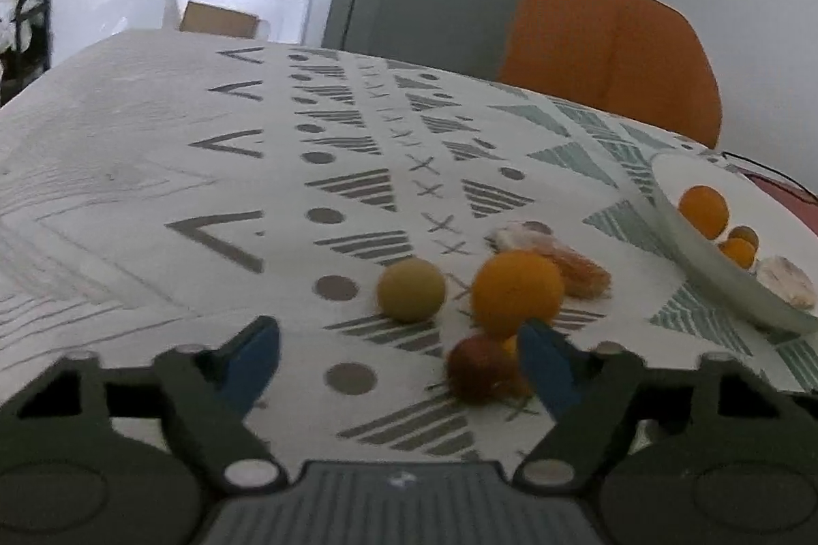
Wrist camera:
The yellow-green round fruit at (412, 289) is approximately 0.028 meters in width.
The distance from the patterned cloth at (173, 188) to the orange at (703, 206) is 0.337 meters.
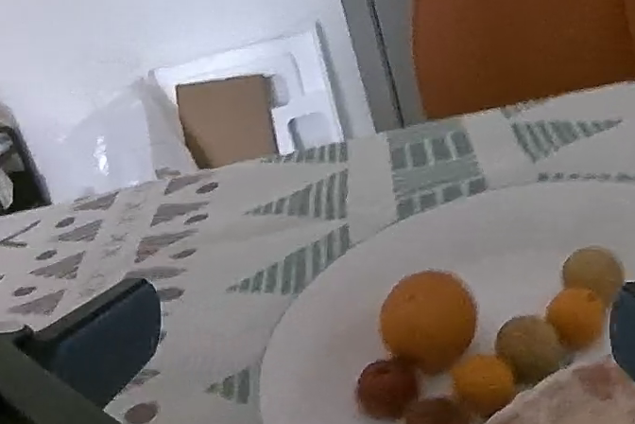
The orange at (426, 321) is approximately 0.039 meters in width.
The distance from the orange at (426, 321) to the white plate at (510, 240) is 0.070 meters.
